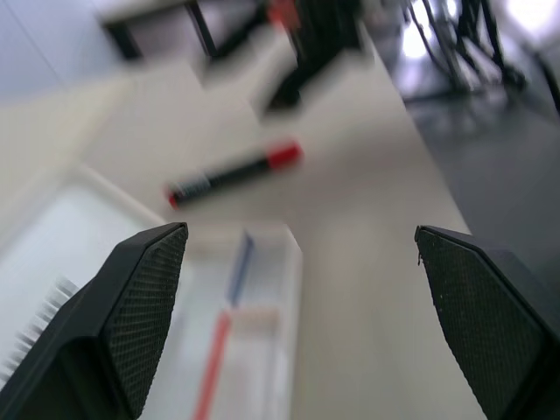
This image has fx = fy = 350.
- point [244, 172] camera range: 308 mm
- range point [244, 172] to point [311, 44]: 126 mm
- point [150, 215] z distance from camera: 262 mm
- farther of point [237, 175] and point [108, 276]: point [237, 175]
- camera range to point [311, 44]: 219 mm
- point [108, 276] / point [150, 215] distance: 208 mm
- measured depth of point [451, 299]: 83 mm
